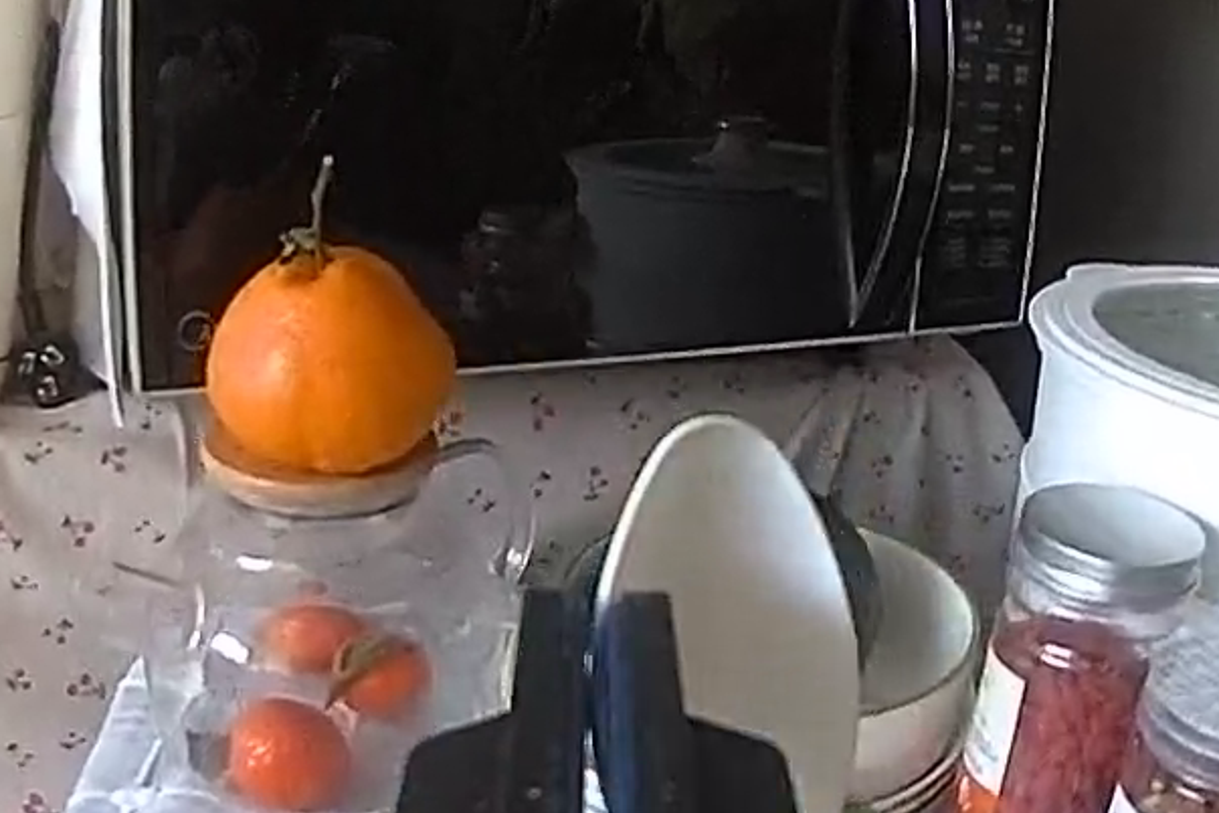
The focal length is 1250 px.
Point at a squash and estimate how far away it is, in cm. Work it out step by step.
Pixel: (326, 354)
Edges: (265, 462), (396, 270)
Size in the image = √((396 − 265)² + (462 − 270)²) = 232 px
Actual size ≈ 7.3 cm
Depth = focal length × actual size / size in the image = 1250 × 7.3 / 232 = 39.3 cm
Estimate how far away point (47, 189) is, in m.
0.545
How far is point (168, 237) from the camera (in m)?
0.458
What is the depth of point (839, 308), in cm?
59.4
